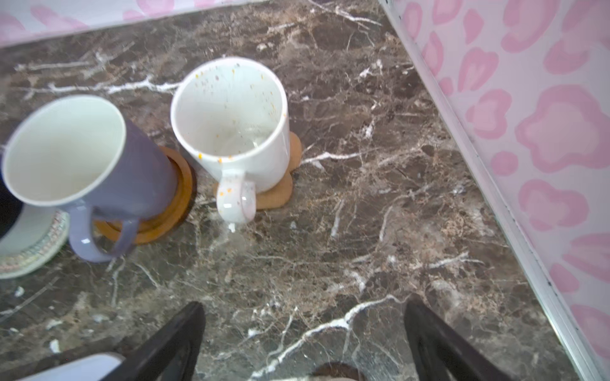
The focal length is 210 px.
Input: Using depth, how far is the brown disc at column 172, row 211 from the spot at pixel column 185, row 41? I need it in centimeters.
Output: Approx. 25.4 cm
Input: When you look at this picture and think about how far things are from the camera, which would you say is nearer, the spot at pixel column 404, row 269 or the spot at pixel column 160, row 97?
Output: The spot at pixel column 404, row 269
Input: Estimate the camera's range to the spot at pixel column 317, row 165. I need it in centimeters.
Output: Approx. 26.3 cm
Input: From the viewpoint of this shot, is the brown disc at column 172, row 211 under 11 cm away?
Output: No
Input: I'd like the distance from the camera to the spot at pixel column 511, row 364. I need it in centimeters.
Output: Approx. 20.3 cm
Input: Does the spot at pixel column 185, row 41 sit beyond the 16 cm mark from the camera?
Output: Yes
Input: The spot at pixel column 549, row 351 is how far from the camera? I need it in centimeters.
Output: Approx. 20.7 cm
